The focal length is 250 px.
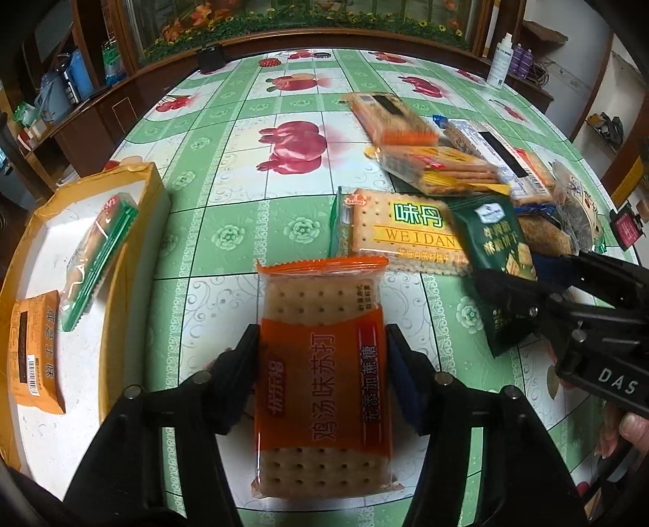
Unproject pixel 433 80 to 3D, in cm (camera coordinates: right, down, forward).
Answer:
(20.2, -34.0, 32.3)

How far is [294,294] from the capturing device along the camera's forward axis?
11.4 cm

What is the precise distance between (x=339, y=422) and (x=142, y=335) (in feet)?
0.38

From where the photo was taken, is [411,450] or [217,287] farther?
[217,287]

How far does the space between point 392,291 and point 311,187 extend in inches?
3.68

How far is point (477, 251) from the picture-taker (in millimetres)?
115

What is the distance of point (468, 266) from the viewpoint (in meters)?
0.13

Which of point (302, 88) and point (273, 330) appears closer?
point (273, 330)

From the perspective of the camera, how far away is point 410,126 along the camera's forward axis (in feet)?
0.59

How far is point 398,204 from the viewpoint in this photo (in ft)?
0.46

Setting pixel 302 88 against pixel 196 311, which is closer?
pixel 196 311

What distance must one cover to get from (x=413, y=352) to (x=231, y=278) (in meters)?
0.10

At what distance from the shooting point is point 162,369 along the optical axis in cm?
11.1

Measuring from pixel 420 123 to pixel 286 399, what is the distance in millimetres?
229

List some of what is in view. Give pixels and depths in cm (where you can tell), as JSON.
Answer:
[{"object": "WEIDAN packet", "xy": [402, 235], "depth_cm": 13.1}, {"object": "white bottle", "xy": [501, 61]}, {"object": "yellow-rimmed white box", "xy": [154, 183], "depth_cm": 13.5}, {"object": "orange packet", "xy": [35, 353]}, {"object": "orange-wrapped cracker packet", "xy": [325, 405], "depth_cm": 8.9}, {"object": "green fruit-print tablecloth", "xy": [227, 239], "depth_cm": 15.2}]

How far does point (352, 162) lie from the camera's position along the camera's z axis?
188mm

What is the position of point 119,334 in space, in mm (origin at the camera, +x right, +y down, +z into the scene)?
(-96, 32, 87)

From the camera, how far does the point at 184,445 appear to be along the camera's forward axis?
1.82 inches
